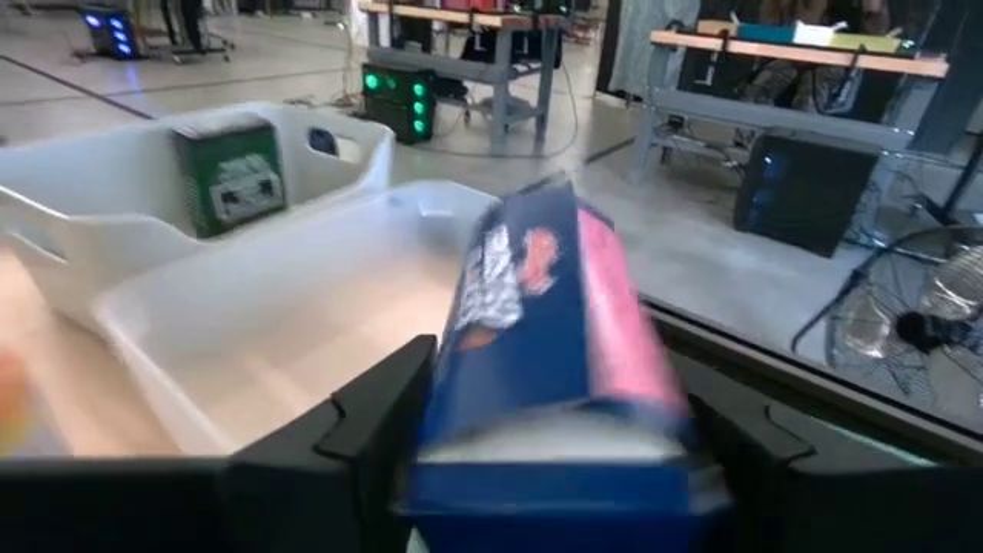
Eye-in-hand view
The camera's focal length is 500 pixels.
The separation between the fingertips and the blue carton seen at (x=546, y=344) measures 0.033 m.
